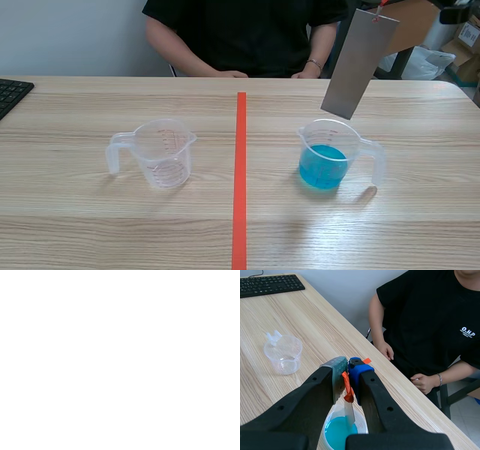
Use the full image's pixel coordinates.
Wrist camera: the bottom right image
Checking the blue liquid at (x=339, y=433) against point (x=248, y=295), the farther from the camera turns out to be point (x=248, y=295).
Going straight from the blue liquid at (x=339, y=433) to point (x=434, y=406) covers 33.3 cm.
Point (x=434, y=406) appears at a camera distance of 49.7 cm.
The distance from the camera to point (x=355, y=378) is 10.6 cm.
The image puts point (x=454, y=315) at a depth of 56.1 cm.
